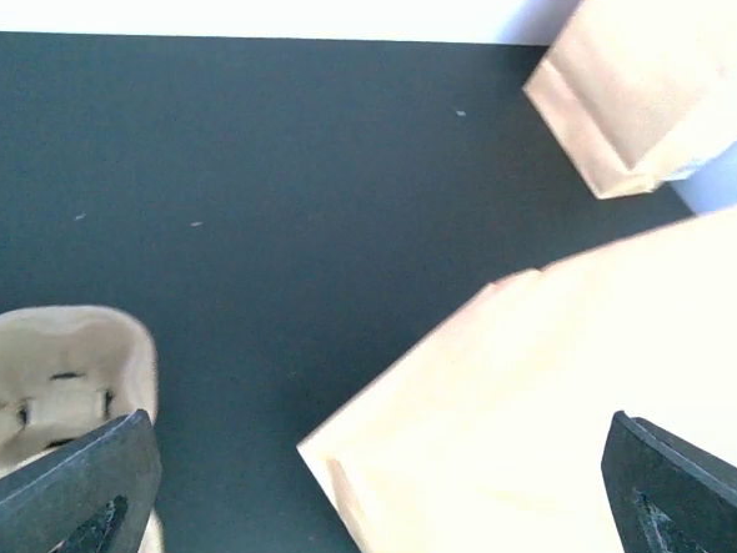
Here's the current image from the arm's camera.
For this image, is the camera closer to point (41, 381) or not, when compared with point (379, 332)?
[A] Yes
[B] No
=> A
Which object has the greater depth, point (658, 31) or point (190, 252)?
[A] point (658, 31)
[B] point (190, 252)
=> A
Tell me the distance from the viewpoint to point (280, 298).
[A] 0.295 m
[B] 0.210 m
[C] 0.149 m
[D] 0.416 m
=> D
